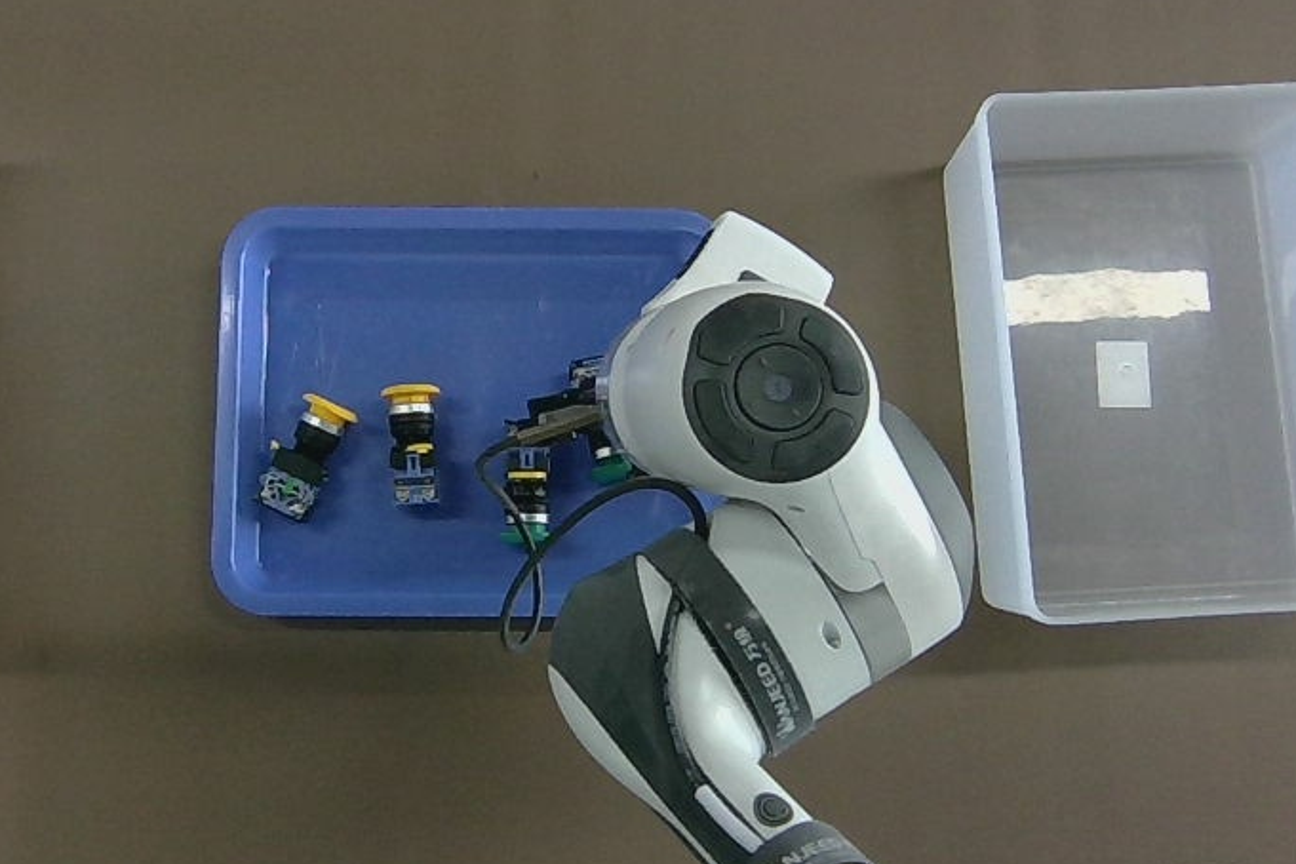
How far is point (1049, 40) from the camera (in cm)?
92.4
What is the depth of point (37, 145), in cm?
89.7
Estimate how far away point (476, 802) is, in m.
0.851
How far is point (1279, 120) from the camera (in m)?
0.874
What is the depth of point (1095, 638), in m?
0.860
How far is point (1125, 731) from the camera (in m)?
0.855
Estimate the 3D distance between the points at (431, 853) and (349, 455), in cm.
26.4
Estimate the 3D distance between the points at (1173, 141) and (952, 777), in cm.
45.9
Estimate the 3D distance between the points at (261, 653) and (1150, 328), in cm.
63.9
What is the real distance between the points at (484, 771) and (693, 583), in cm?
38.5
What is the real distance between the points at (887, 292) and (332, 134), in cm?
39.8
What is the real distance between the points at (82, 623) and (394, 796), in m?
0.235
